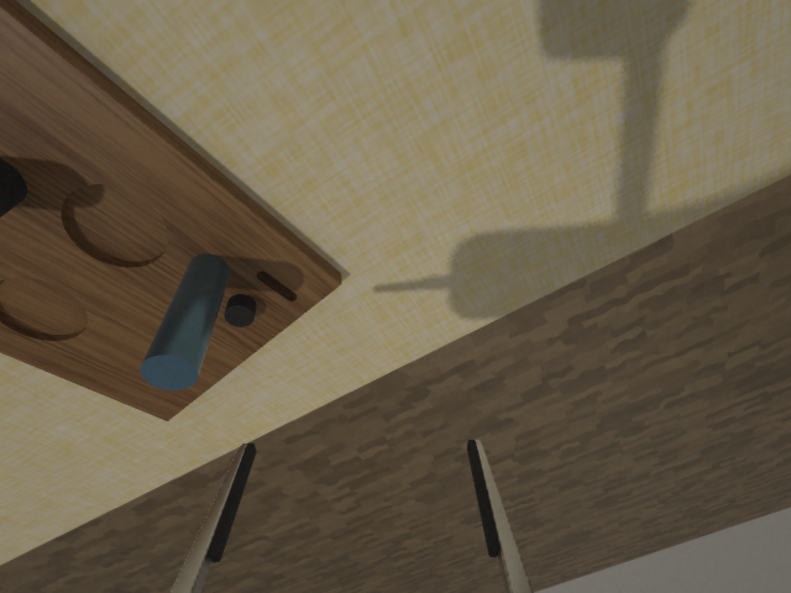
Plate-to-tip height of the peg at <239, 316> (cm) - 0.9cm
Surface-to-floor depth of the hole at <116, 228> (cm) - 0.5cm
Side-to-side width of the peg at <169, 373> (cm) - 1.9cm
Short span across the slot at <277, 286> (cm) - 0.6cm
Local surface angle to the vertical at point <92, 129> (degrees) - 90°
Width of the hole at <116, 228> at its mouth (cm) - 4.0cm
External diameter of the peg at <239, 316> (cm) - 1.4cm
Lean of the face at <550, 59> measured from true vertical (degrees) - 90°
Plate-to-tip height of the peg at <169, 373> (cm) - 6.5cm
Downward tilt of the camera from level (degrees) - 51°
